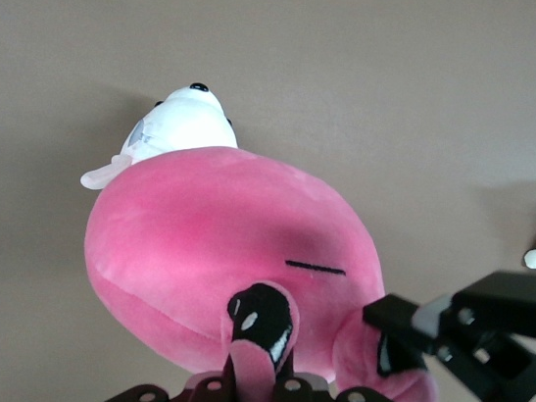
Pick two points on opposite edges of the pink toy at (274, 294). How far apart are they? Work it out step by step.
Physical size ≈ 12.5 cm
Endpoints: (152, 348), (376, 250)
Apparent size = √((376 − 152)² + (348 − 250)²) = 244 px
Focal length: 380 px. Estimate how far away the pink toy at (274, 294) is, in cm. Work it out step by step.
Distance = focal length × physical size / apparent size = 380 × 12.5 / 244 = 19.5 cm
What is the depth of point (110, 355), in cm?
50.0
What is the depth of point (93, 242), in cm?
19.3
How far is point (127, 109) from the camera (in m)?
0.432
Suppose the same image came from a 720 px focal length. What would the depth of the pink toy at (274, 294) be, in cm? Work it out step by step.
Distance = focal length × physical size / apparent size = 720 × 12.5 / 244 = 36.9 cm
